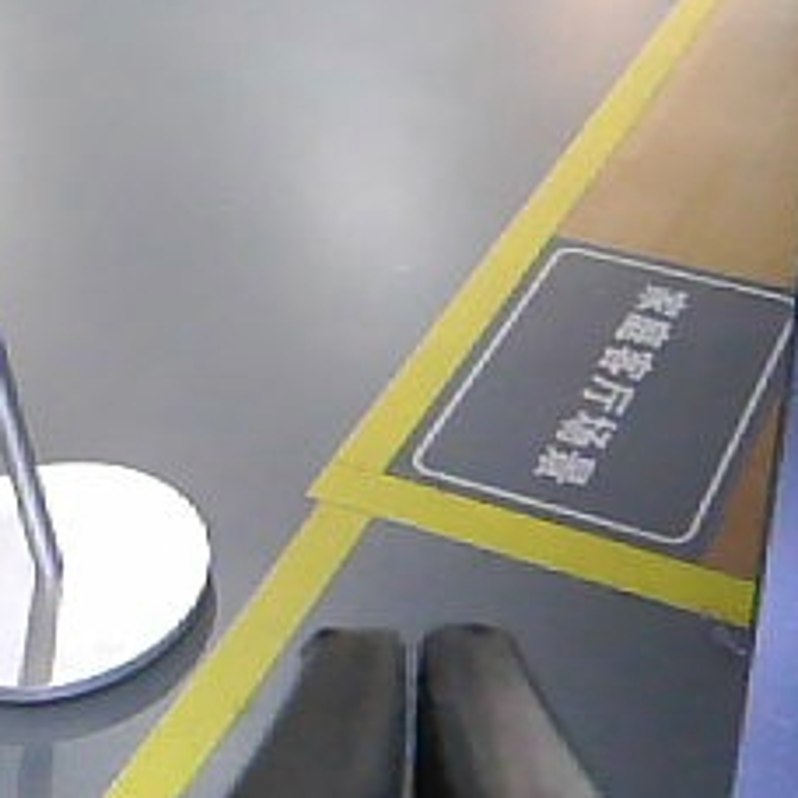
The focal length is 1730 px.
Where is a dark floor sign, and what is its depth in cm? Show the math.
Pixel: (607, 404)
Endpoints: (482, 353), (745, 426)
Apparent size = sqrt((745 - 482)^2 + (426 - 353)^2) = 273 px
Actual size: about 28.7 cm
Depth = focal length * actual size / apparent size = 1730 * 28.7 / 273 = 181.9 cm
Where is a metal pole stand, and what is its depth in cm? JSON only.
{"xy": [47, 579], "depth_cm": 150.2}
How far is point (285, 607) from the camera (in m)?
1.535
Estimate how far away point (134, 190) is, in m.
2.144
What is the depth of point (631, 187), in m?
2.120
